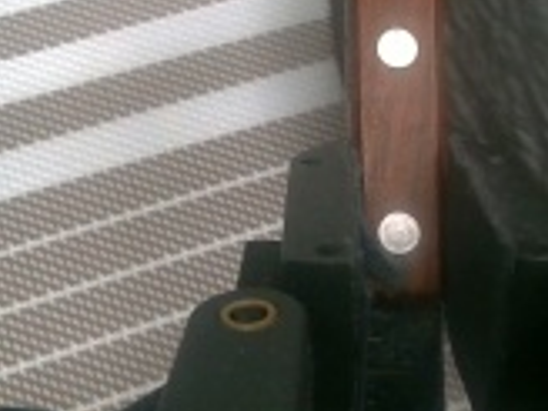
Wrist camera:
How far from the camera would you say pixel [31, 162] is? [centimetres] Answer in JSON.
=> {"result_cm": 17.2}
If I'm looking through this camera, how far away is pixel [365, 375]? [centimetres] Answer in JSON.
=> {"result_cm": 8.9}
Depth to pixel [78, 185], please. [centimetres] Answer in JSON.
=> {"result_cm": 17.0}
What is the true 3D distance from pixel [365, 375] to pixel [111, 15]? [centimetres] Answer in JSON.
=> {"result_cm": 12.5}
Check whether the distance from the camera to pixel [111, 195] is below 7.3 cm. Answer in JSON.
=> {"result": false}
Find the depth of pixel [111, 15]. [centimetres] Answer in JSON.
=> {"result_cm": 18.1}
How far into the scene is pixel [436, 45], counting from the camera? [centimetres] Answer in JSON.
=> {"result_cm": 9.4}
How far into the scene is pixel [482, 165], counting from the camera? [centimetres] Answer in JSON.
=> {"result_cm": 9.1}
